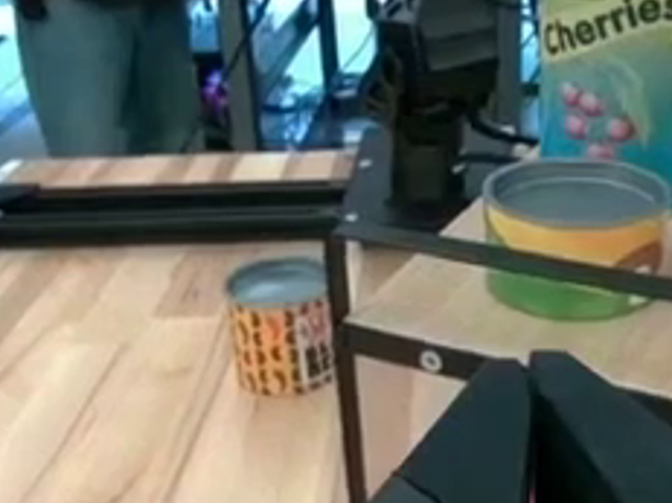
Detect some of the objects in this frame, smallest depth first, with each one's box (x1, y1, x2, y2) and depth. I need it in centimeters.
1. chicken soup can: [483, 160, 669, 320], 31.0 cm
2. small orange can: [227, 259, 335, 398], 50.5 cm

